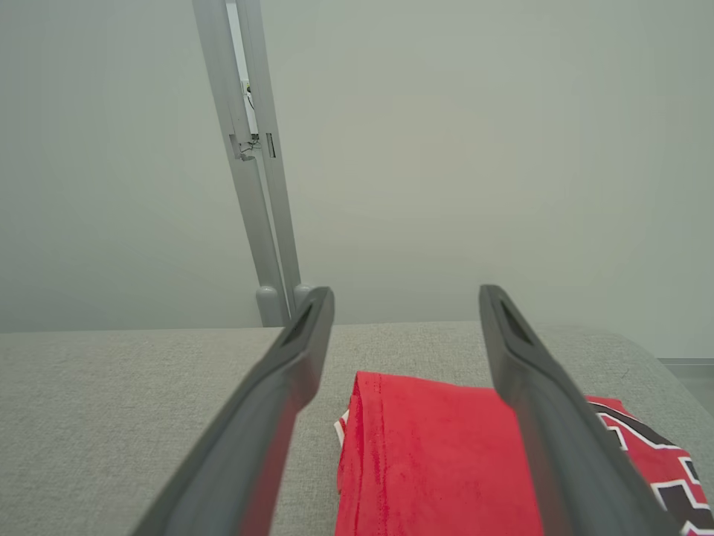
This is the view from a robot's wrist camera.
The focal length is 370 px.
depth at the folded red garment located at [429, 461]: 21.7 centimetres
